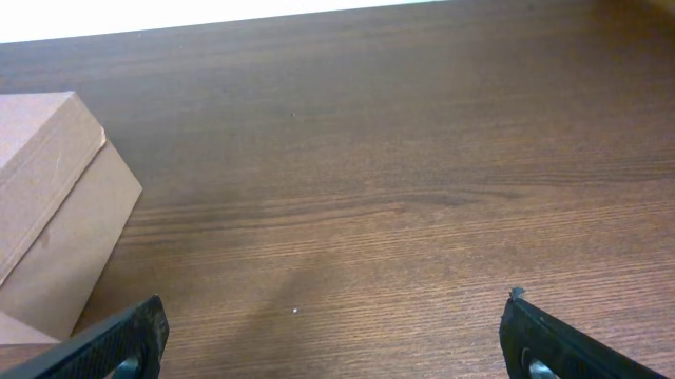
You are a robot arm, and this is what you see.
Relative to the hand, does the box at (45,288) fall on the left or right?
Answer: left
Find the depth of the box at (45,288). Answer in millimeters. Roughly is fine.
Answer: Its depth is about 202 mm.
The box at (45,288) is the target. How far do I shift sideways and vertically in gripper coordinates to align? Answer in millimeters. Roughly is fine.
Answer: The gripper should go 172 mm left and 67 mm down.
